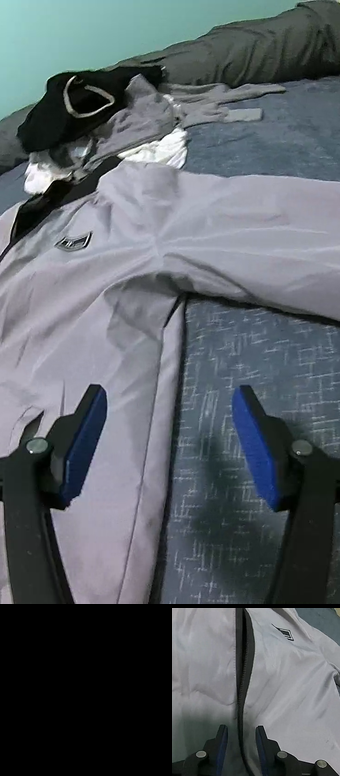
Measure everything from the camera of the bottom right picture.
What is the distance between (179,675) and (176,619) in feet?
0.255

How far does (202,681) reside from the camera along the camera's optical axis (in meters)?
0.125

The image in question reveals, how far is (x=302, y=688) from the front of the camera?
19.0cm

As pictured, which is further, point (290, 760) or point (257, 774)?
point (257, 774)

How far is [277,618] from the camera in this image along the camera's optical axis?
239 mm

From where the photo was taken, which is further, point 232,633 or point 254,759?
point 232,633

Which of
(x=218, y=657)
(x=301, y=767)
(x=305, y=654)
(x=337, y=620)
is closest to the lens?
(x=301, y=767)

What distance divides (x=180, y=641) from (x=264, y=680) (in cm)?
10.7

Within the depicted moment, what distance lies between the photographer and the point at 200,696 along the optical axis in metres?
0.121

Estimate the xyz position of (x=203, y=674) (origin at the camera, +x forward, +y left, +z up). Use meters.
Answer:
(0.127, 0.053, 0.018)

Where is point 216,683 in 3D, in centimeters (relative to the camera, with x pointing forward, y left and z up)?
(13.3, 4.1, 0.9)

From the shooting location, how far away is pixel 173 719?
0.099 metres

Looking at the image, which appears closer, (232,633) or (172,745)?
(172,745)

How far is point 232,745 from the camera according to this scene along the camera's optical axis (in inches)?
4.77

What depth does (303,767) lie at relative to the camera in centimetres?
7.1

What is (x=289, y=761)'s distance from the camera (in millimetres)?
71

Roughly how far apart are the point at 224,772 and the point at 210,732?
0.042 m

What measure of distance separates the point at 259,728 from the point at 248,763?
4.3cm

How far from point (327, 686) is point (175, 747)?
9.79 inches

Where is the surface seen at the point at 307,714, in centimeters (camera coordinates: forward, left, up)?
(17.9, -7.4, -3.2)

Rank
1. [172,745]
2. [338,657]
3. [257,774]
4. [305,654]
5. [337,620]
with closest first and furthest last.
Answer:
[172,745] < [257,774] < [305,654] < [338,657] < [337,620]

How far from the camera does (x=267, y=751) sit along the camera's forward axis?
0.083 meters

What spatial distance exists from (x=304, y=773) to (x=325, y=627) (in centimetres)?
57.1
